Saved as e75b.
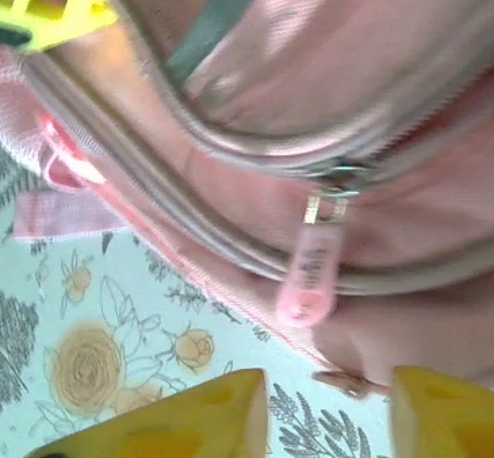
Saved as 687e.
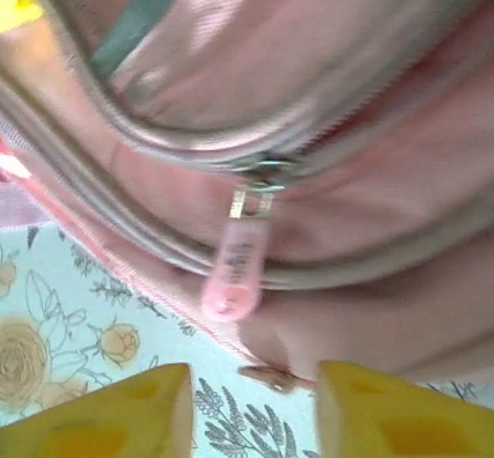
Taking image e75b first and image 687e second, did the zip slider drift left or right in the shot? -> left
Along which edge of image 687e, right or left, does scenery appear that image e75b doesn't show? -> right
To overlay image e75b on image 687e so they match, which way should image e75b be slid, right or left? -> left
